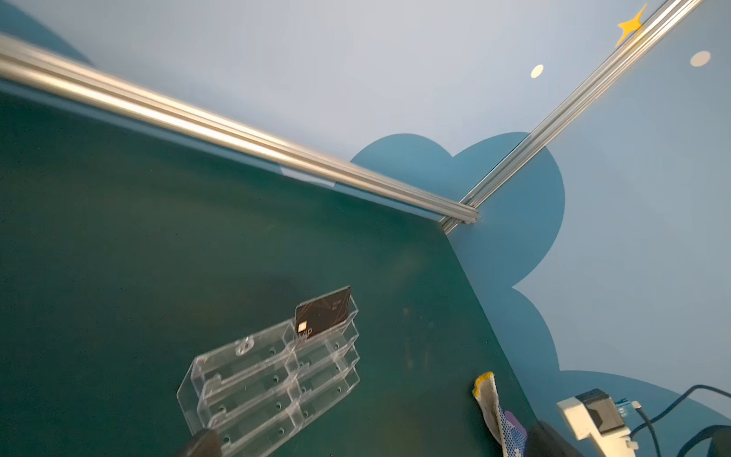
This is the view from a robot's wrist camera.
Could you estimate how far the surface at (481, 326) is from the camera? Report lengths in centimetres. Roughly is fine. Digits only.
69
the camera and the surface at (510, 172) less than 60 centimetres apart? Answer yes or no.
No.
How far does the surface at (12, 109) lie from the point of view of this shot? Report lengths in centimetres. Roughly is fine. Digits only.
37
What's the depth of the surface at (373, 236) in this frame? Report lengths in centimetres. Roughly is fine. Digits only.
64
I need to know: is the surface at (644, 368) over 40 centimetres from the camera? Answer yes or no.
Yes.
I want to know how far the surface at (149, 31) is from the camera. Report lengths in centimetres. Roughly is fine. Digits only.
40
